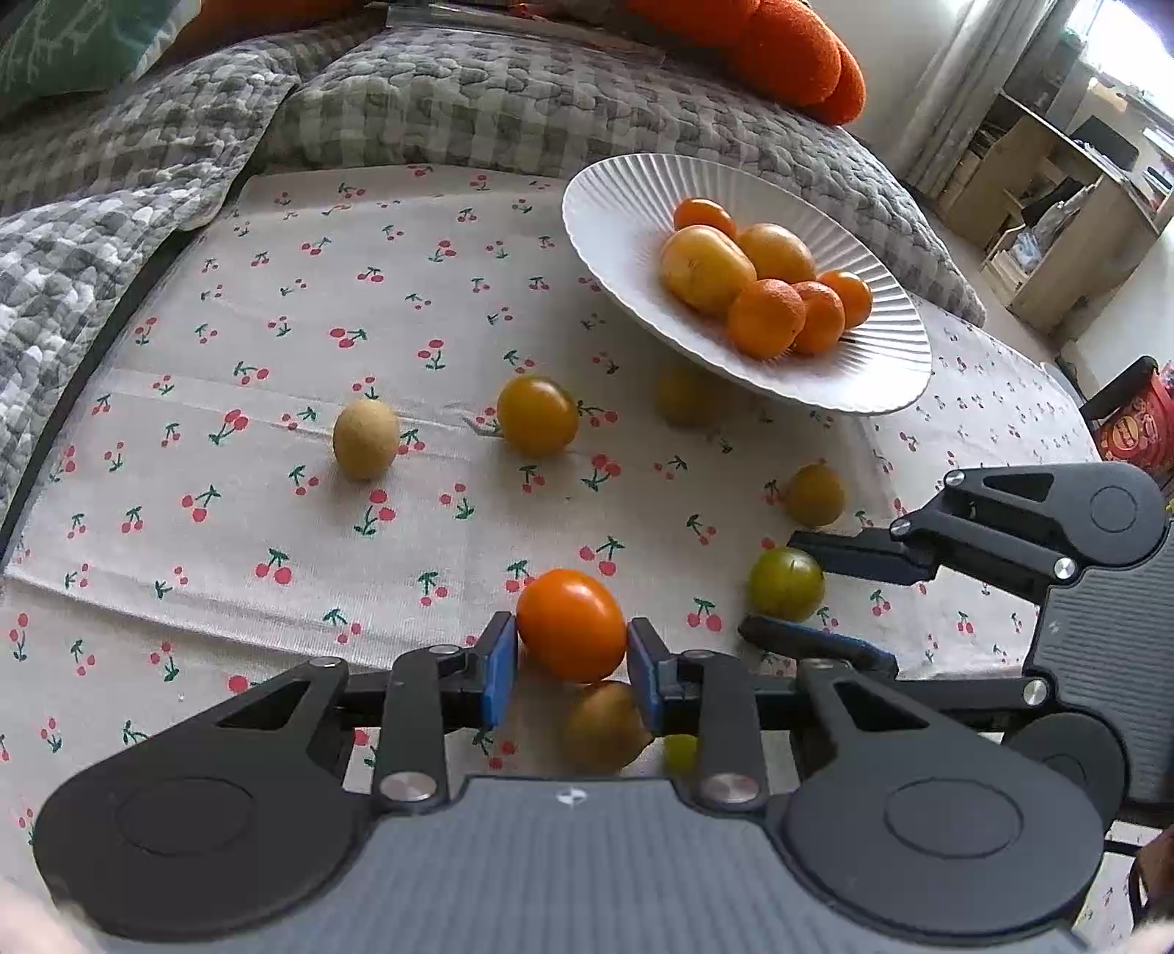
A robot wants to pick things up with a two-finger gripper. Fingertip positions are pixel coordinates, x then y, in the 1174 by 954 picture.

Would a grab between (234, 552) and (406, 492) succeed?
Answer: No

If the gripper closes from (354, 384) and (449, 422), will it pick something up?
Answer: No

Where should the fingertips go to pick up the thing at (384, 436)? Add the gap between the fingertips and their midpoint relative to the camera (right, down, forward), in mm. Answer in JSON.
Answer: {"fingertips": [[307, 460], [431, 437]], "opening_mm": 47, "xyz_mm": [-73, -19, 189]}

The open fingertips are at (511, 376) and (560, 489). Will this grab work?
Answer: Yes

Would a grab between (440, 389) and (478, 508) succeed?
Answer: No

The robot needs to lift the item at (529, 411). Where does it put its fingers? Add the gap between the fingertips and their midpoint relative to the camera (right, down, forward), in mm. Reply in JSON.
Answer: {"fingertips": [[468, 412], [599, 446]], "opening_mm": 52, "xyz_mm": [-14, -28, 208]}

